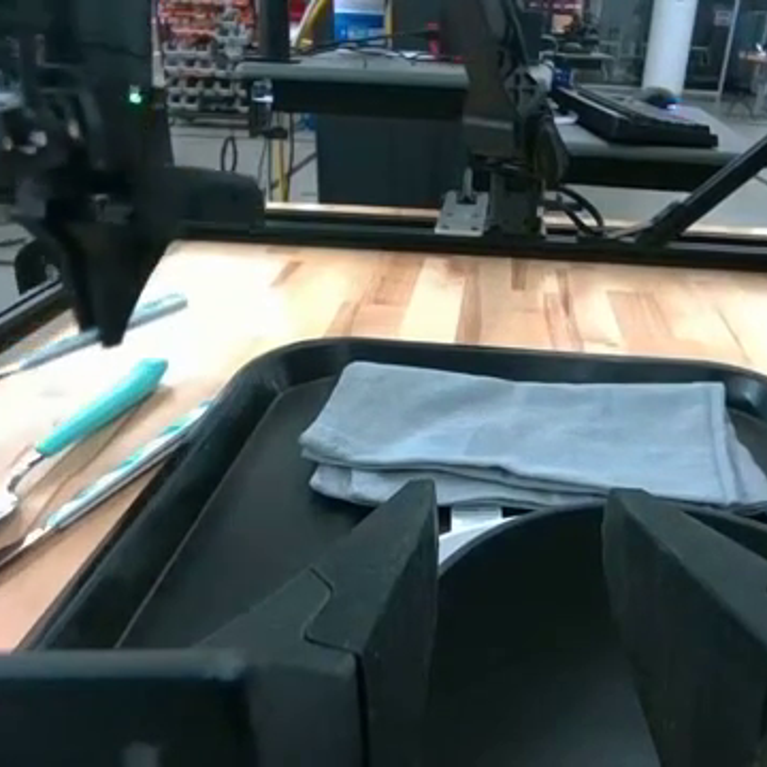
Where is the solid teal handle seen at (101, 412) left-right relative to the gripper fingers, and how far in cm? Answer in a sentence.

Laterally, the solid teal handle seen at (101, 412) lies away from the gripper tips by 22.8 cm to the left.

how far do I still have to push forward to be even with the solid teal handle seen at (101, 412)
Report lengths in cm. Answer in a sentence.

The approach depth from the fingertips to the solid teal handle seen at (101, 412) is about 28.8 cm.

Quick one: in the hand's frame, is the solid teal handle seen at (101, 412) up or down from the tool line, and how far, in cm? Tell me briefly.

It's 9.9 cm down in the gripper's frame.

